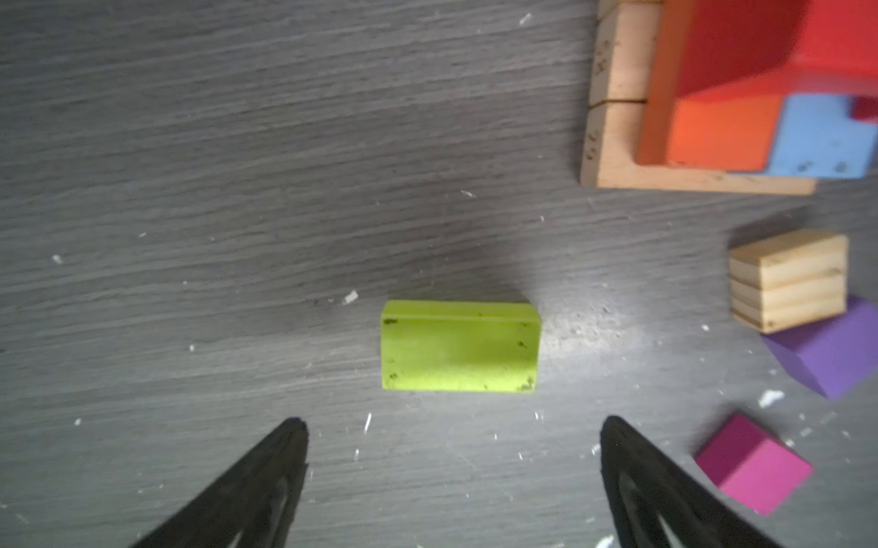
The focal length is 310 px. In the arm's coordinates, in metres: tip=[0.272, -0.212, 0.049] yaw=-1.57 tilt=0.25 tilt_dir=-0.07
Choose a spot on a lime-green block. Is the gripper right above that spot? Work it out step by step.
Lime-green block: pixel (460, 346)
Going straight down, the gripper lands at: (444, 386)
Gap right in the picture ≈ 0.006 m
Gap up in the picture ≈ 0.016 m
Picture right, in the arm's axes = (cos(yaw), sin(yaw)) = (cos(-1.57), sin(-1.57)) = (0.001, -1.000)
Picture up, in the arm's axes = (-sin(yaw), cos(yaw)) = (1.000, 0.001)
Move = gap right · picture right + gap up · picture up = 0.006 · (0.001, -1.000) + 0.016 · (1.000, 0.001) = (0.016, -0.006) m
New position = tip + move = (0.272, -0.212) + (0.016, -0.006) = (0.288, -0.218) m
Distance to move = √(0.016² + (-0.006)²) = 0.017 m
Lined up (within 0.02 m)? 0.017 < 0.02, so yes
